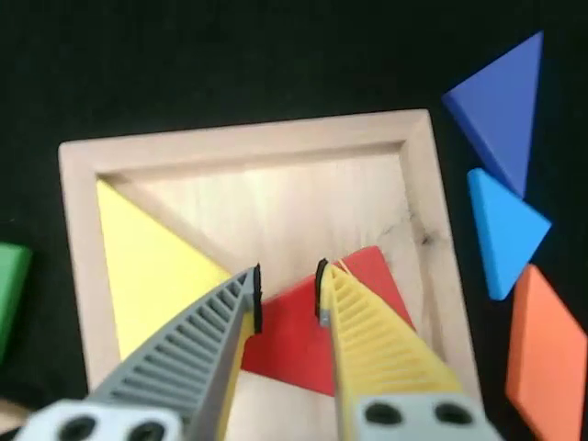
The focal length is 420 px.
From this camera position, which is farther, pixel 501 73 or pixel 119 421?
pixel 501 73

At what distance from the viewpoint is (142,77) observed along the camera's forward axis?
0.140m

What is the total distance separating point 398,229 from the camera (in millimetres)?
148

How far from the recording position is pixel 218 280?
13.3 cm

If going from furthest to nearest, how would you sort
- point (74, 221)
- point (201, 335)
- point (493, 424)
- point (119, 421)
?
1. point (493, 424)
2. point (74, 221)
3. point (201, 335)
4. point (119, 421)

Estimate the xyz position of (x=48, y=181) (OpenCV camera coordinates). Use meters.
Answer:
(-0.074, -0.011, 0.132)

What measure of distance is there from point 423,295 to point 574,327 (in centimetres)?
5.6

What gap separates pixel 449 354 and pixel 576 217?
0.248ft

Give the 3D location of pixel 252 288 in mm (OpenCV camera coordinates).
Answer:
(-9, 20, 112)

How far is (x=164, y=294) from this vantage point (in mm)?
131

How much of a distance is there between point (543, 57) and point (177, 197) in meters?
0.152

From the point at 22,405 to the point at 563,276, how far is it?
0.626 ft

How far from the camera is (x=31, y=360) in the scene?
4.99 inches

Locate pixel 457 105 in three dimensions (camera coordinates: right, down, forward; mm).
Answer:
(63, -40, 152)

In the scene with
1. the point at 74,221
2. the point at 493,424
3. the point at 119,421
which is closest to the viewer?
the point at 119,421

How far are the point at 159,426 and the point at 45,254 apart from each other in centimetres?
8.4

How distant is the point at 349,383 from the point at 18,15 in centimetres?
14.9

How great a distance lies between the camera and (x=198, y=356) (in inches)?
3.54

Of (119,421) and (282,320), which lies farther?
(282,320)

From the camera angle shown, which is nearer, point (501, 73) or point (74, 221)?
point (74, 221)

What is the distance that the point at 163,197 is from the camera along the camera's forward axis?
0.443ft

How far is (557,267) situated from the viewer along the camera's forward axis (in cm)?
15.9

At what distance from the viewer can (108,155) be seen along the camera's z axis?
131 mm
